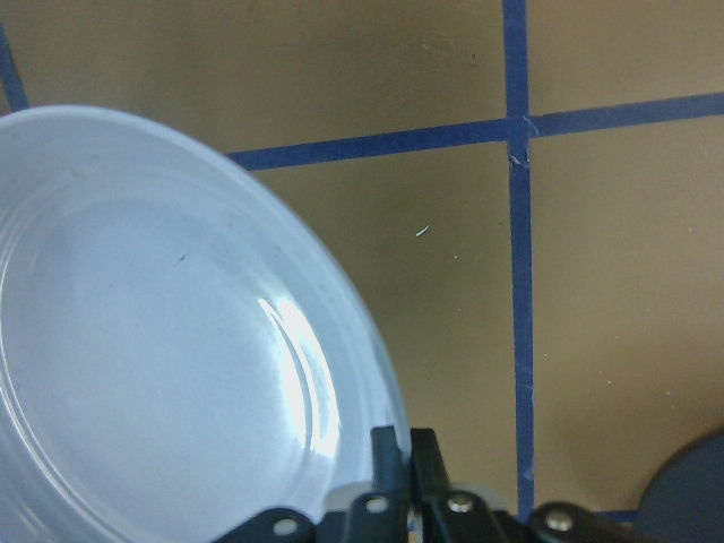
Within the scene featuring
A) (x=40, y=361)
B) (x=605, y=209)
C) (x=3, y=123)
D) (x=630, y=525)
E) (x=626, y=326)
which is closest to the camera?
(x=3, y=123)

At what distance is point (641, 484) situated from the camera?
307mm

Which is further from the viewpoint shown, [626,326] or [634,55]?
[626,326]

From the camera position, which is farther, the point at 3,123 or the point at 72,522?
the point at 72,522

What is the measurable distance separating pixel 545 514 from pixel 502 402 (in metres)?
0.19

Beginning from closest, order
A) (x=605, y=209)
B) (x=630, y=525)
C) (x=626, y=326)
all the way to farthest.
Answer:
(x=605, y=209) → (x=626, y=326) → (x=630, y=525)

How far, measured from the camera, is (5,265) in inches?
7.07

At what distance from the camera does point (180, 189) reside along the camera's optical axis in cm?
16.6

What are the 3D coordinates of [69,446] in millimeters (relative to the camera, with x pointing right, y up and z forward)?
(-114, -68, 203)

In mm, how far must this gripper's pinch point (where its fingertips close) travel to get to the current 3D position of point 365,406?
23

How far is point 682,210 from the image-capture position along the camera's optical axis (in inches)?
9.82

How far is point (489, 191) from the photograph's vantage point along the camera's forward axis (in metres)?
0.25

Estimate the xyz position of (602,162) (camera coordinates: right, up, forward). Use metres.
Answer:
(0.111, 0.051, 0.245)

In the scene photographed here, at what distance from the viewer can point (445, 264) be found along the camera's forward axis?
0.27 meters

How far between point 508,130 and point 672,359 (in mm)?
151

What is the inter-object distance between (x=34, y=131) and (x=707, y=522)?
1.255 feet

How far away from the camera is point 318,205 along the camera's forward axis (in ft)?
0.86

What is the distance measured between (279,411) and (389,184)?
123 mm

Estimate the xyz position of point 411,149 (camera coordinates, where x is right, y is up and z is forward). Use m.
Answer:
(0.022, 0.058, 0.250)

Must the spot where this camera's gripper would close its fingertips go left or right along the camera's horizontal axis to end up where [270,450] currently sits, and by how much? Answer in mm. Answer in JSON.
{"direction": "left", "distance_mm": 46}

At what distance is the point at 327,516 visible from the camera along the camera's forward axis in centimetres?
11.7

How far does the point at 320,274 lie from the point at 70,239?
3.28 inches

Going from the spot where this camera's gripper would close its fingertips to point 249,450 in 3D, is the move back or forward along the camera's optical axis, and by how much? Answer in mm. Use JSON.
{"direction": "forward", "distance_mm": 34}

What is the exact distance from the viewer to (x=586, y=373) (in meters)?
0.28

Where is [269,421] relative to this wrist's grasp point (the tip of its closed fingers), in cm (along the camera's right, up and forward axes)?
(-4.6, 0.4, 2.8)

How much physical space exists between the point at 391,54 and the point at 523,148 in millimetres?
74

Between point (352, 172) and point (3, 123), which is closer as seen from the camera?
point (3, 123)
